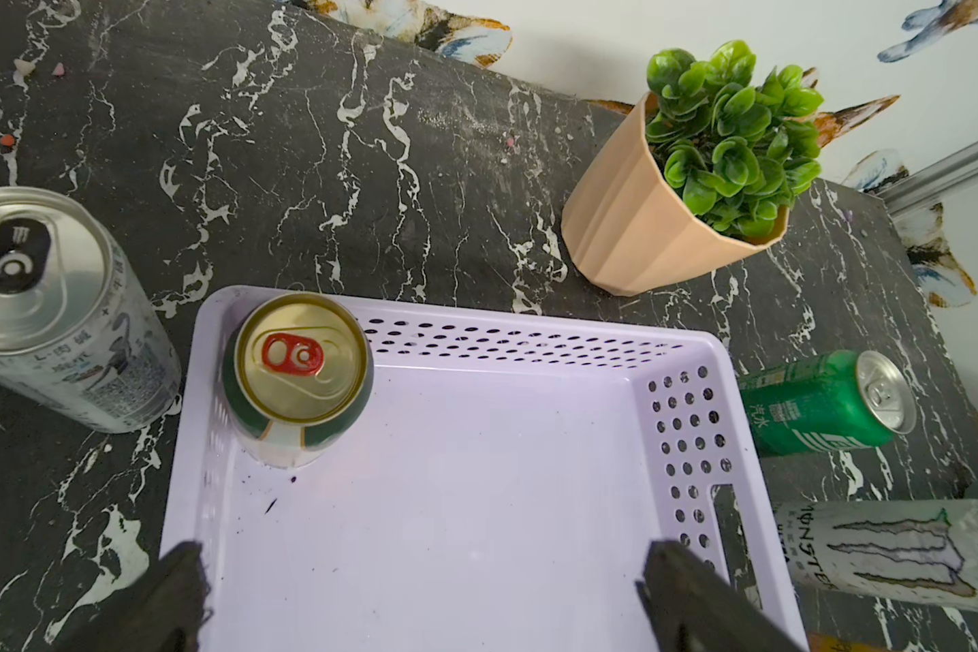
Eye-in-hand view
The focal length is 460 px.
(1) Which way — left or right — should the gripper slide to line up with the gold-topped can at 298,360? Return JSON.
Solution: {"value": "left"}
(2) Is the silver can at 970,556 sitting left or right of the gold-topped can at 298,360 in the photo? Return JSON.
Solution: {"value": "right"}
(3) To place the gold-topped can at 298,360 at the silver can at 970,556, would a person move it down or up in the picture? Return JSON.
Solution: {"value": "down"}
